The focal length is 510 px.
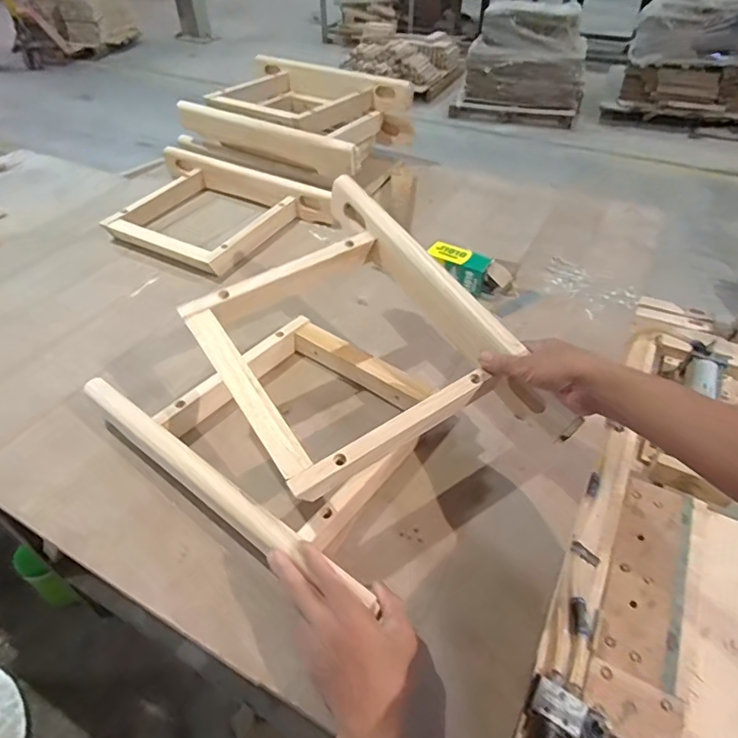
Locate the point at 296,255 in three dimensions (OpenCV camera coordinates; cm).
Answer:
(-15.1, -23.7, 106.2)

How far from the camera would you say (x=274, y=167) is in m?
1.188

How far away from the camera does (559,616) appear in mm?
611

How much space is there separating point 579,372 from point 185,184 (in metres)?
1.031

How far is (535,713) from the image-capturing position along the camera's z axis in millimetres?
536

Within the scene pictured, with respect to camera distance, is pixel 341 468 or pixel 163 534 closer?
pixel 341 468

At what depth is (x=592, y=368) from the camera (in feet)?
1.686

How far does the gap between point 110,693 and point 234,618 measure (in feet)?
3.448

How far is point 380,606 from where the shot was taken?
492 millimetres

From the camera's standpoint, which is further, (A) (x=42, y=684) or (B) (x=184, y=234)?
(A) (x=42, y=684)

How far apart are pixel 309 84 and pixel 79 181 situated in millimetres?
957

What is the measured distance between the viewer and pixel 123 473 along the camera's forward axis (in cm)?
67.2

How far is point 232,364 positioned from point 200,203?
2.326 ft

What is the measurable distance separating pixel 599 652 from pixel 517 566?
0.471 feet

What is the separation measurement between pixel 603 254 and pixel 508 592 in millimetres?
798

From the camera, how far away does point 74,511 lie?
2.072ft

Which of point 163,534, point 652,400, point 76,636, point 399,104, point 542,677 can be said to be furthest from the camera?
point 76,636

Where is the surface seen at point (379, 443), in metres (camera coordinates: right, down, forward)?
(0.011, 0.080, 0.547)

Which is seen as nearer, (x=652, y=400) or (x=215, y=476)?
(x=652, y=400)

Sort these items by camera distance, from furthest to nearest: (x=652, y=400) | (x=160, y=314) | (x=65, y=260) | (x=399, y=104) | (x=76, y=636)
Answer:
(x=76, y=636), (x=399, y=104), (x=65, y=260), (x=160, y=314), (x=652, y=400)

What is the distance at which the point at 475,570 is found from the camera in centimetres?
57.4

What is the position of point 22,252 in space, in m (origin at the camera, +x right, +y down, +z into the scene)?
(-0.738, -0.248, 1.082)

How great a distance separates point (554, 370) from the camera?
1.769ft
